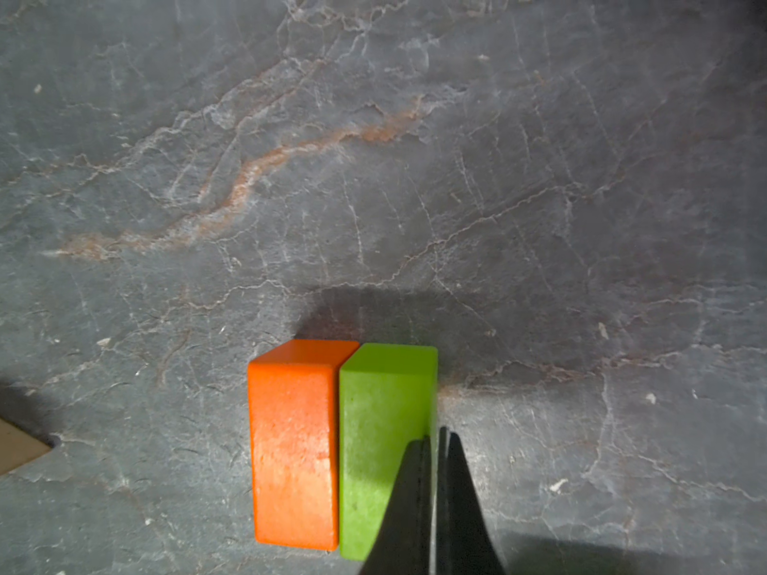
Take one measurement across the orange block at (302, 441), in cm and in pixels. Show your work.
Actual size ~ 3.1 cm
Endpoints: (251, 436), (337, 445)
Size in pixels = sqrt((337 - 251)**2 + (445 - 436)**2) = 86 px
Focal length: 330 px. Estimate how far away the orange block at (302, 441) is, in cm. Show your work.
Depth = focal length * actual size / size in pixels = 330 * 3.1 / 86 = 11.9 cm
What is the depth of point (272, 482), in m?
0.112
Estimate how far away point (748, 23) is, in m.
0.114
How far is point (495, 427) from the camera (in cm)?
13.3
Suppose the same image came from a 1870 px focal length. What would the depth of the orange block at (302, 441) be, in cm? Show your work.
Depth = focal length * actual size / size in pixels = 1870 * 3.1 / 86 = 67.4 cm
